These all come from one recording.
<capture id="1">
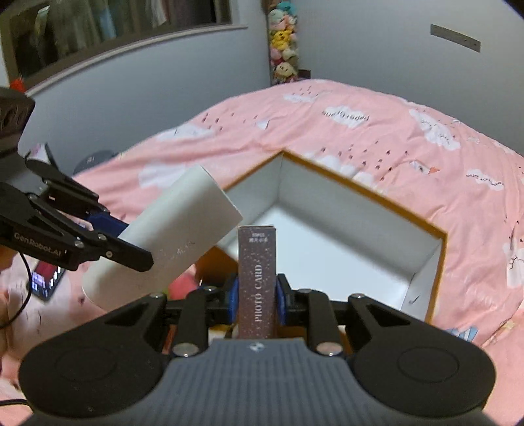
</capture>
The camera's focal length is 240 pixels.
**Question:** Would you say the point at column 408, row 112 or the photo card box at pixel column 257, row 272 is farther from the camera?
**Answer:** Of the pair the point at column 408, row 112 and the photo card box at pixel column 257, row 272, the one farther out is the point at column 408, row 112.

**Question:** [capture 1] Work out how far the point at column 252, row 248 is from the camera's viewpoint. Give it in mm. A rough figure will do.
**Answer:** Along the camera's viewing axis, the point at column 252, row 248 is 140 mm out.

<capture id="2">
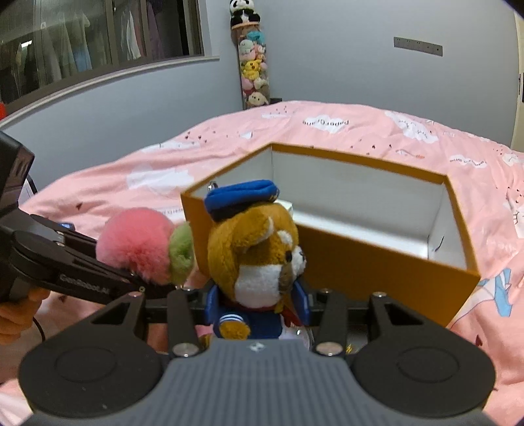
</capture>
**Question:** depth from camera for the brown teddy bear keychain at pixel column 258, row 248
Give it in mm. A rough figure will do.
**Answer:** The brown teddy bear keychain at pixel column 258, row 248 appears at a camera distance of 113 mm.

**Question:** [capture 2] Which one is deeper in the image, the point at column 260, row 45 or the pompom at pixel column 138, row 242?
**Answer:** Of the pair the pompom at pixel column 138, row 242 and the point at column 260, row 45, the one farther out is the point at column 260, row 45.

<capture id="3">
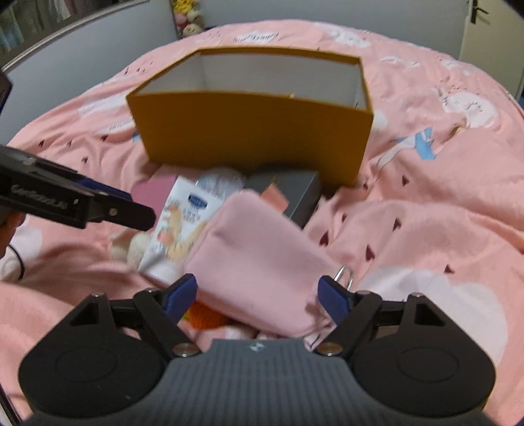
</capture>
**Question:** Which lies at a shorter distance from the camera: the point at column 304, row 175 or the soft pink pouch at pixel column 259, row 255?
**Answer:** In this photo, of the point at column 304, row 175 and the soft pink pouch at pixel column 259, row 255, the one closer to the camera is the soft pink pouch at pixel column 259, row 255.

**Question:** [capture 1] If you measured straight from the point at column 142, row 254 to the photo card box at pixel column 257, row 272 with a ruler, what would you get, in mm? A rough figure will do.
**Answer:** The segment joining the point at column 142, row 254 and the photo card box at pixel column 257, row 272 has a length of 86 mm.

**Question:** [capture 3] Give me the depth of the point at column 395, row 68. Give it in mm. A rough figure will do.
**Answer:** The camera is separated from the point at column 395, row 68 by 543 mm.

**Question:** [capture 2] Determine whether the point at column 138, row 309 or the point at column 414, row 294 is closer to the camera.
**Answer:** Of the point at column 414, row 294 and the point at column 138, row 309, the one nearer the lens is the point at column 138, row 309.

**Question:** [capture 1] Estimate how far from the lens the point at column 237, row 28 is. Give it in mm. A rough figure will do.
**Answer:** The z-distance from the camera to the point at column 237, row 28 is 1570 mm.

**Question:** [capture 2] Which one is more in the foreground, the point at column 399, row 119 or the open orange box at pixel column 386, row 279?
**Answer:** Of the point at column 399, row 119 and the open orange box at pixel column 386, row 279, nearest the camera position is the open orange box at pixel column 386, row 279.

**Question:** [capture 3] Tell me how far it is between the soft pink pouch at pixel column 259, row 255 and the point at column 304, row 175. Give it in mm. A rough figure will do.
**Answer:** Measured in 3D, the distance from the soft pink pouch at pixel column 259, row 255 to the point at column 304, row 175 is 126 mm.

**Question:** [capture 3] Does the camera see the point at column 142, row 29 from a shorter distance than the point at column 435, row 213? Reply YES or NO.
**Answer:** NO

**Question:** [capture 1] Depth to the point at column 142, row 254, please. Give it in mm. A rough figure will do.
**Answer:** The point at column 142, row 254 has a depth from the camera of 161 mm.

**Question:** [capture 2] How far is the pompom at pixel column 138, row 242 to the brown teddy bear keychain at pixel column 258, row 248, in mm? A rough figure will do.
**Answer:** The distance separating the pompom at pixel column 138, row 242 and the brown teddy bear keychain at pixel column 258, row 248 is roughly 103 mm.

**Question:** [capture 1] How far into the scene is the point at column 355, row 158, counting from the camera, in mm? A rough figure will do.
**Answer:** Looking through the camera, the point at column 355, row 158 is about 578 mm away.

